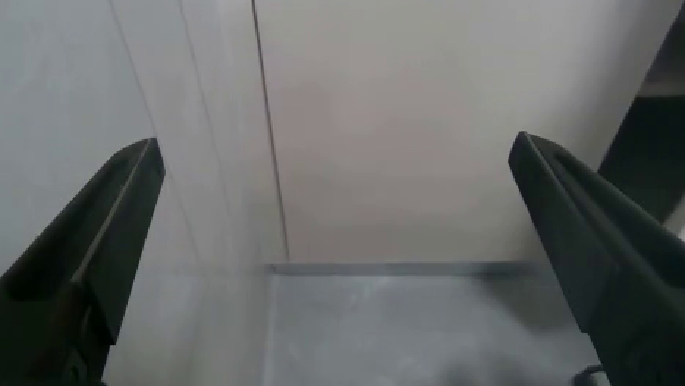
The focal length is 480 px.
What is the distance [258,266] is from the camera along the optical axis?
69.0cm

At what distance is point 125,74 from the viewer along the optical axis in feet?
0.783

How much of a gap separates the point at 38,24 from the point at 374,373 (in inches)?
27.22

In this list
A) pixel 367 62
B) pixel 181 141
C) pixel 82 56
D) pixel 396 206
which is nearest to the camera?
pixel 82 56

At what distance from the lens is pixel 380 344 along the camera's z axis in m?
0.773

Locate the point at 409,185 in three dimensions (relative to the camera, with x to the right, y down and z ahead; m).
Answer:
(0.086, -0.010, 0.623)

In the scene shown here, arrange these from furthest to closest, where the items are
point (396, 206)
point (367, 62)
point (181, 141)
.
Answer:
1. point (396, 206)
2. point (367, 62)
3. point (181, 141)

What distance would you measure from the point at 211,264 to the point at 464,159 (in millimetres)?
331

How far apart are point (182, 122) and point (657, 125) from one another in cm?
55.4

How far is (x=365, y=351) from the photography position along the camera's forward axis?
766mm

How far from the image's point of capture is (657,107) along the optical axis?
0.568m

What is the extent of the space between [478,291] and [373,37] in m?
0.534

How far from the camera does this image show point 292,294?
2.709 ft

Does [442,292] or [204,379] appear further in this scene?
[442,292]

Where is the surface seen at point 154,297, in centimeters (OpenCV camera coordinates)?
(-11.8, 6.5, 29.1)

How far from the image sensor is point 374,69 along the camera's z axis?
487 millimetres

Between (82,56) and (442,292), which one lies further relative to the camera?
(442,292)

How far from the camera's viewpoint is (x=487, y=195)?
0.644 metres

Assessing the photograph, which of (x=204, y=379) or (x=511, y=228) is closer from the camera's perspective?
(x=204, y=379)

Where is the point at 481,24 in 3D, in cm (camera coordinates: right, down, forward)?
(13.1, -16.0, 45.3)

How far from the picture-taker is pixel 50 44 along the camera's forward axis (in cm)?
17.2

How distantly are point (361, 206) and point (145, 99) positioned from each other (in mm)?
415

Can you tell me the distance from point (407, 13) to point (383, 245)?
37.5 cm
